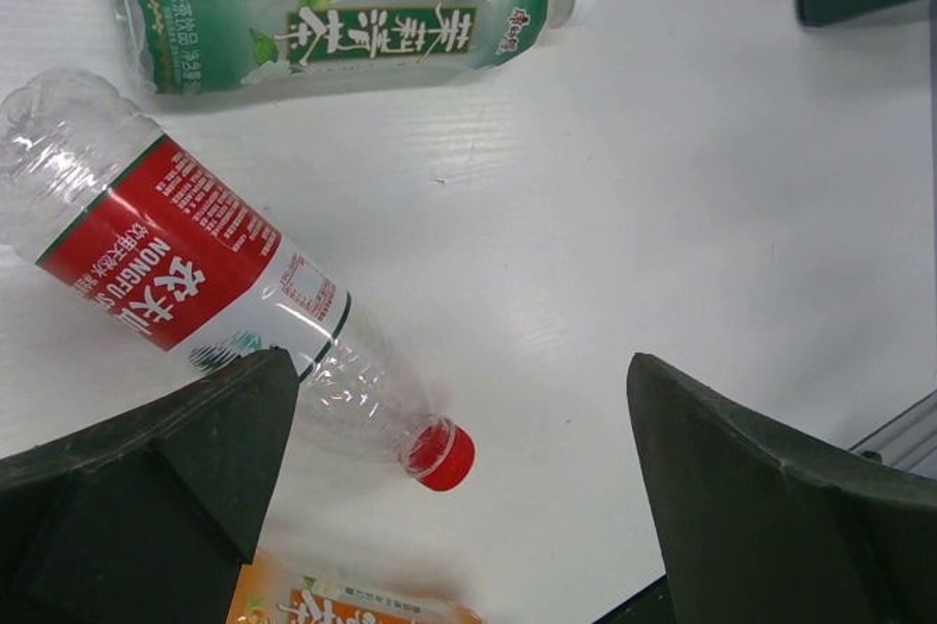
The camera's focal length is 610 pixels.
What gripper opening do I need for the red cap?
about 0.031 meters
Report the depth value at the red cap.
about 0.281 meters
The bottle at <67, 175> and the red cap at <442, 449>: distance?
about 0.182 meters
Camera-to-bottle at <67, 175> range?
about 0.184 meters
